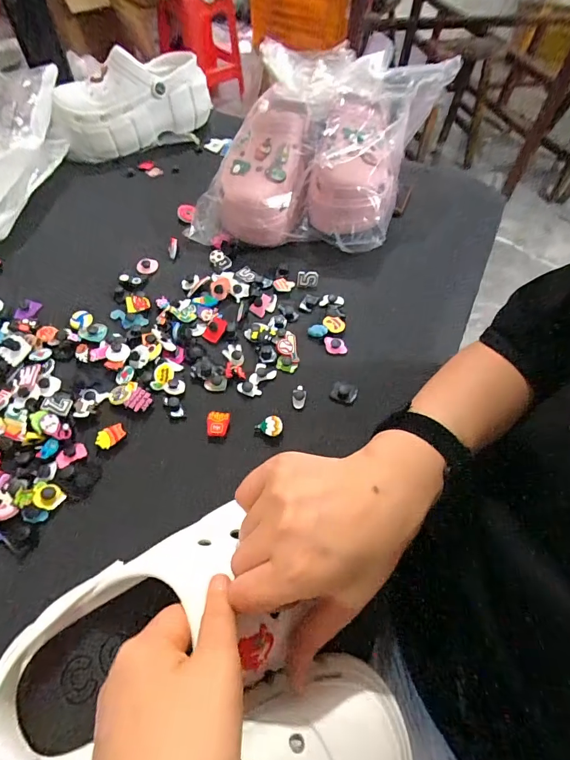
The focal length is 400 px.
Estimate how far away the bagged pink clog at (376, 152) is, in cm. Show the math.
Edge pixels: (427, 64), (344, 251)
Real span ~ 28.0 cm
Apparent span = sqrt((427 - 344)**2 + (251 - 64)**2) = 205 px
Distance from the camera = focal length * real span / apparent span = 400 * 28.0 / 205 = 54.6 cm
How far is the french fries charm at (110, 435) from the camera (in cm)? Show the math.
Edge pixels: (95, 445), (124, 428)
Real span ~ 3.2 cm
Apparent span = sqrt((124 - 95)**2 + (445 - 428)**2) = 34 px
Distance from the camera = focal length * real span / apparent span = 400 * 3.2 / 34 = 37.6 cm
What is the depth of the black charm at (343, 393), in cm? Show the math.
Edge pixels: (331, 390), (356, 398)
Real span ~ 2.9 cm
Apparent span = sqrt((356 - 331)**2 + (398 - 390)**2) = 26 px
Distance from the camera = focal length * real span / apparent span = 400 * 2.9 / 26 = 44.6 cm
